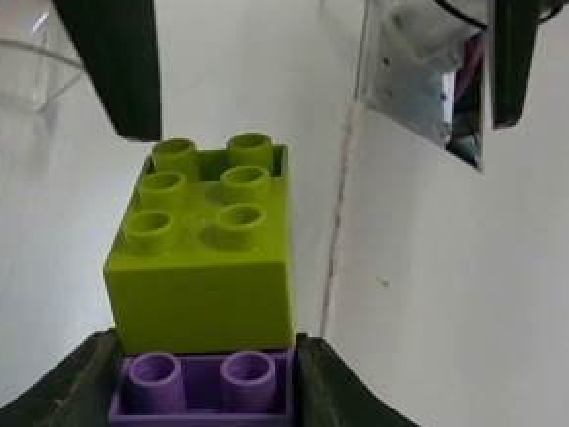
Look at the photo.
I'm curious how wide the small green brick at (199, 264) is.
3.1 cm.
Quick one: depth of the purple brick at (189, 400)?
13.7 cm.
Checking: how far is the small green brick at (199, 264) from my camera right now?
13.0 cm.
